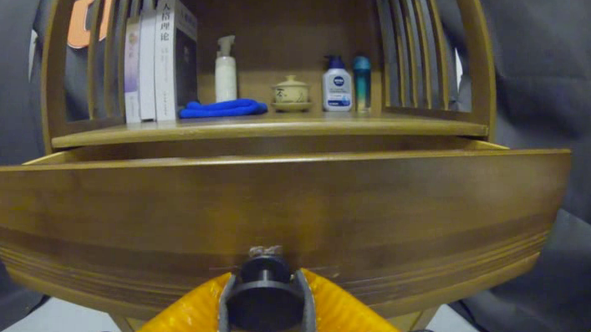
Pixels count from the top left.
The range from the camera to pixel [302, 63] is 55.1 cm.
The range from the camera to pixel [333, 130] is 24.1 cm.
The range from the camera to pixel [129, 58] is 38.0 cm.
The range from the camera to pixel [153, 32] is 37.1 cm.
The range from the camera to pixel [383, 277] is 16.0 cm.
